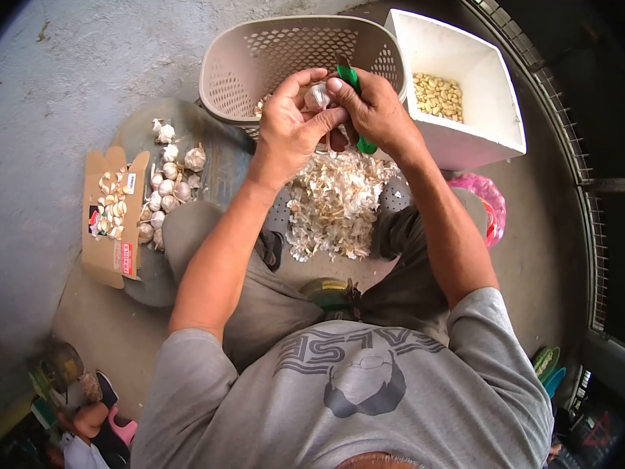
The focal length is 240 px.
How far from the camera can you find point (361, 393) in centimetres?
21.7

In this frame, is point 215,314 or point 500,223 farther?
point 500,223

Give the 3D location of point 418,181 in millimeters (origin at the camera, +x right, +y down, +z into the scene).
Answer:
(131, -66, 270)

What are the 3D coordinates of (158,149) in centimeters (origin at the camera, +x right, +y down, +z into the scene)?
(-40.4, -23.0, 50.8)

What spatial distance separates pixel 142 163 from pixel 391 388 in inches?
25.42

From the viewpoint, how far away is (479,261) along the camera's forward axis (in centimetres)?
26.5

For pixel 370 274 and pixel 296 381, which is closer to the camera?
pixel 296 381

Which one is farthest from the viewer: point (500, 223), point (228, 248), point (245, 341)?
point (500, 223)

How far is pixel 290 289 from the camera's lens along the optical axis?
0.45 m

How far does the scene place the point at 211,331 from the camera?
0.994 ft

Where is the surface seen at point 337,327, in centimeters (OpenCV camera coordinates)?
(4.4, 15.5, 38.0)

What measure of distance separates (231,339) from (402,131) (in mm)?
409

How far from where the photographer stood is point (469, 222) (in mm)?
272

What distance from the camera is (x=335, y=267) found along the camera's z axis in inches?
33.79

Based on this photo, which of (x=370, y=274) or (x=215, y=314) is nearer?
(x=215, y=314)

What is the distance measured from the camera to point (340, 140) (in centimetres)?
29.0

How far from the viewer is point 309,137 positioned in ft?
0.80

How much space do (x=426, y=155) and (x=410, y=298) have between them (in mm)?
244

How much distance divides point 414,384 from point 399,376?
2.3 centimetres

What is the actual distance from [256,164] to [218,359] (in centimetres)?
24.5

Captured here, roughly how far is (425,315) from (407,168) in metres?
0.25

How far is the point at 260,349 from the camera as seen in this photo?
1.265 feet

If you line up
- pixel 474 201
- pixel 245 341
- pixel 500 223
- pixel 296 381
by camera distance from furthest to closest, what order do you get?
pixel 500 223 > pixel 245 341 > pixel 474 201 > pixel 296 381
